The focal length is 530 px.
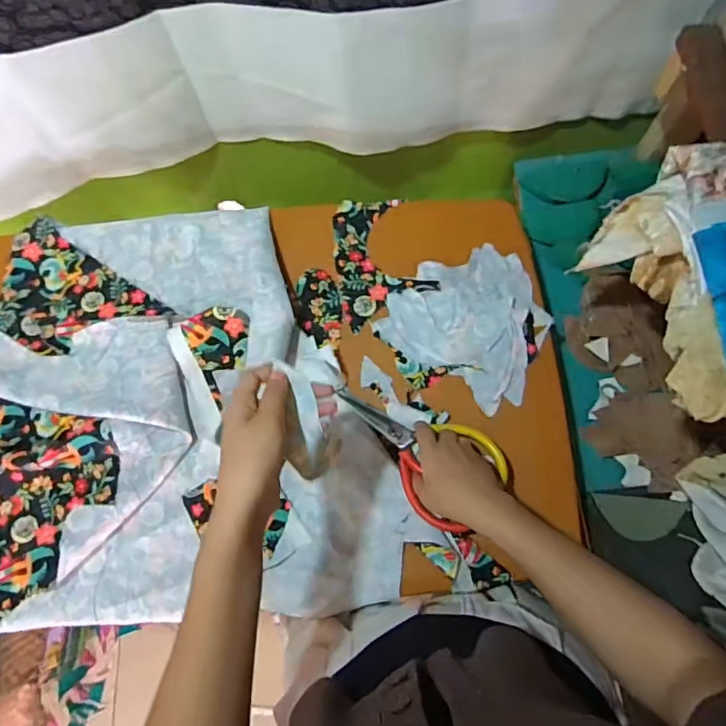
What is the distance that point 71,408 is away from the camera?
1.943ft

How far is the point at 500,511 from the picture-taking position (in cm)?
47.0

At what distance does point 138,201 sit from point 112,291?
1.183 ft

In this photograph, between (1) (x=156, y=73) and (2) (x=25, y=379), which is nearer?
(2) (x=25, y=379)

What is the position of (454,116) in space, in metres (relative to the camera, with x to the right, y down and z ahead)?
(0.135, -0.362, 0.771)

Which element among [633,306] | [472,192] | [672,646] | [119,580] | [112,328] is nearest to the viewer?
[672,646]

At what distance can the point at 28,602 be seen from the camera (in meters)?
0.552

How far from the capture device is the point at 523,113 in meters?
0.791

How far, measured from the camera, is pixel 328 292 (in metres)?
0.665

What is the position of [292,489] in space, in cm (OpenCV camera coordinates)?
(-7.9, 14.2, 59.0)

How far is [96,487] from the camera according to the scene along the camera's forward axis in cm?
59.2

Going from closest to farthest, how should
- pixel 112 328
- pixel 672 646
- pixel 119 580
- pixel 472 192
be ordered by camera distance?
pixel 672 646 → pixel 119 580 → pixel 112 328 → pixel 472 192

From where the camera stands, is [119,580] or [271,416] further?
[119,580]

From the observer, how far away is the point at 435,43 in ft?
2.158

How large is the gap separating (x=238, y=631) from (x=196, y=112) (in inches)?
27.95

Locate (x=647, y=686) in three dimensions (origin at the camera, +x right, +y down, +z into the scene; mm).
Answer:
(199, 226, 367)

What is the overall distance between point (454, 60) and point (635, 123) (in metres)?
0.357

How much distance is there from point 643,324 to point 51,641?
1.262m

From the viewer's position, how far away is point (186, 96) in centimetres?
74.9

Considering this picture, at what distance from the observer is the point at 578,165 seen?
812 millimetres

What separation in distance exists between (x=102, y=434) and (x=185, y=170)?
1.804ft

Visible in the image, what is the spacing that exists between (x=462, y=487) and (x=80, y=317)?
50.3 cm

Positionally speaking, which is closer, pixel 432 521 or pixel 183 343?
pixel 432 521
